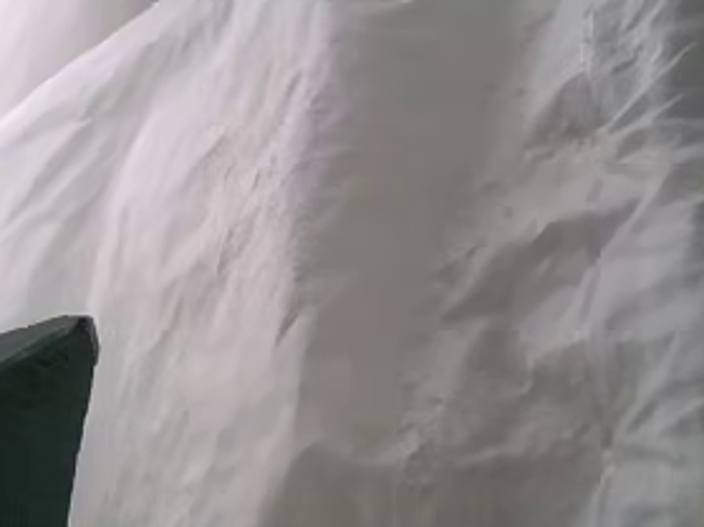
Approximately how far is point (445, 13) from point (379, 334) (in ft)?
0.172

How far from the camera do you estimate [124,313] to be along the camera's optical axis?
17.8cm

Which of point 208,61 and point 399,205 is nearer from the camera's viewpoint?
point 399,205

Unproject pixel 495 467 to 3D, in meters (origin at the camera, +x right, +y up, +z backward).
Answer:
(0.015, -0.022, -0.104)

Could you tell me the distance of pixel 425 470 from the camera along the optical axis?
110mm

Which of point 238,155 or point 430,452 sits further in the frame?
point 238,155

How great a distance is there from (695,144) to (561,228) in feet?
0.055

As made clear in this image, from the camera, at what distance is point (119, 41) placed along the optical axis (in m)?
0.237

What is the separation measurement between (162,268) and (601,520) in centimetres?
10.5

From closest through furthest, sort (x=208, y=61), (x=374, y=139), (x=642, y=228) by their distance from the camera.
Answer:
(x=642, y=228), (x=374, y=139), (x=208, y=61)

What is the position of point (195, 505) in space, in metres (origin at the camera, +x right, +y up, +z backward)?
(-0.021, -0.032, -0.131)

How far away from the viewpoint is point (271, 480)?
119 millimetres

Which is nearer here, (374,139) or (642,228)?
(642,228)

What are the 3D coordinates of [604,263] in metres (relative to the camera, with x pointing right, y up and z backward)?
(0.027, 0.000, -0.105)

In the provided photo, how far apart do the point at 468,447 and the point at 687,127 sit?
0.042 meters

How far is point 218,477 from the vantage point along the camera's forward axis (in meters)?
0.129

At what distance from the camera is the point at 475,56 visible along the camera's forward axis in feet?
0.459

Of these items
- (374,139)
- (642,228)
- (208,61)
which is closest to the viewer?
(642,228)

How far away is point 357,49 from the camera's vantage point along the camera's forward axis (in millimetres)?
157

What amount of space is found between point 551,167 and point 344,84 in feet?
0.153

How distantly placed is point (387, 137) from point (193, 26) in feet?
0.280

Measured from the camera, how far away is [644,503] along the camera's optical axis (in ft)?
0.292

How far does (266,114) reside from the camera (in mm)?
171
